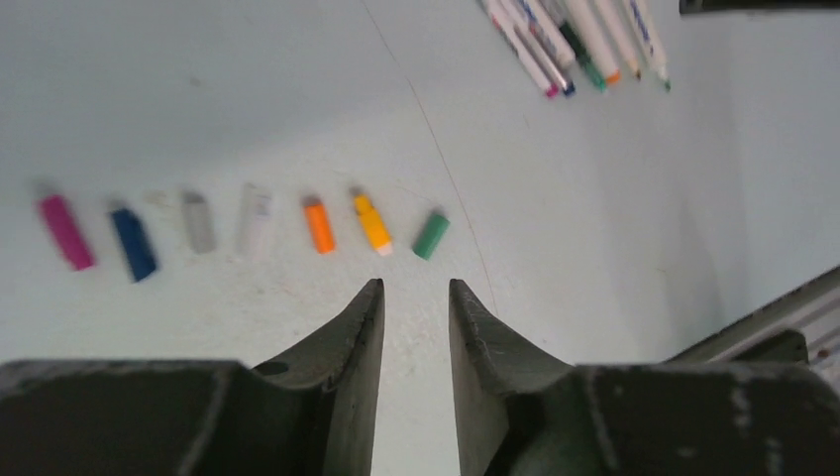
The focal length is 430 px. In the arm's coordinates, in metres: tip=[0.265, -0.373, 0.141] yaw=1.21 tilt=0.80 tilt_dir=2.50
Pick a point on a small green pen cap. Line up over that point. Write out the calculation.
Small green pen cap: pixel (436, 227)
Going straight down, the gripper lands at: (362, 241)
Error right in the image ≈ 0.048 m
Error up in the image ≈ 0.008 m
Image right, in the arm's axes = (cos(yaw), sin(yaw)) = (cos(1.21), sin(1.21)) = (0.353, 0.936)
Image up, in the arm's axes = (-sin(yaw), cos(yaw)) = (-0.936, 0.353)
Move = error right × image right + error up × image up = 0.048 × (0.353, 0.936) + 0.008 × (-0.936, 0.353) = (0.009, 0.048) m
Target = tip + move = (0.265, -0.373) + (0.009, 0.048) = (0.274, -0.325) m
Length of the move = √(0.009² + 0.048²) = 0.049 m
Already lined up (within 0.02 m)? 0.049 ≥ 0.02, so no
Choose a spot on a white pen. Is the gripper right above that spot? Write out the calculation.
White pen: pixel (643, 25)
Going straight down, the gripper lands at: (362, 241)
Error right in the image ≈ 0.205 m
Error up in the image ≈ 0.150 m
Image right, in the arm's axes = (cos(yaw), sin(yaw)) = (cos(1.21), sin(1.21)) = (0.353, 0.936)
Image up, in the arm's axes = (-sin(yaw), cos(yaw)) = (-0.936, 0.353)
Move = error right × image right + error up × image up = 0.205 × (0.353, 0.936) + 0.150 × (-0.936, 0.353) = (-0.068, 0.245) m
Target = tip + move = (0.265, -0.373) + (-0.068, 0.245) = (0.197, -0.128) m
Length of the move = √((-0.068)² + 0.245²) = 0.254 m
Lined up (within 0.02 m)? 0.254 ≥ 0.02, so no
